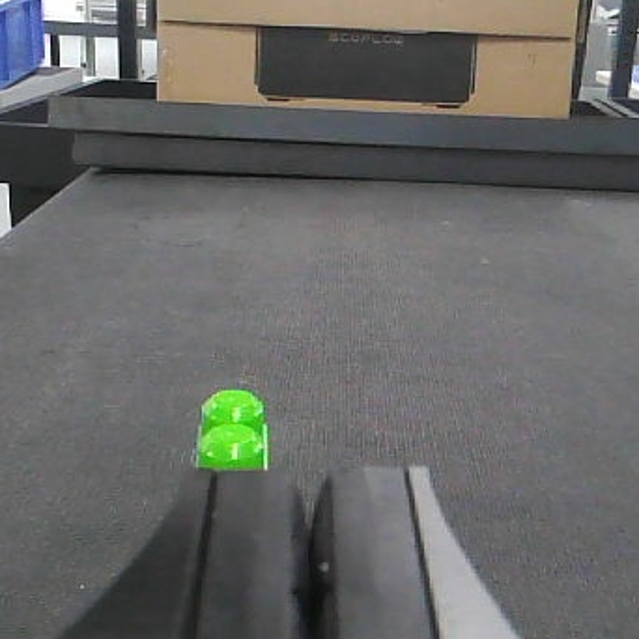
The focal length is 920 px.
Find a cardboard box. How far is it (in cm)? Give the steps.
Position in the image: (327, 8)
Endpoints: (158, 0), (576, 15)
Apparent size = sqrt((576 - 158)^2 + (15 - 0)^2) = 418 px
True size ≈ 46.2 cm
Depth = focal length * true size / apparent size = 920 * 46.2 / 418 = 101.7 cm
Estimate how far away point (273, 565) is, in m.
0.090
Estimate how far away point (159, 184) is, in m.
1.025
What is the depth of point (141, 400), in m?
0.514
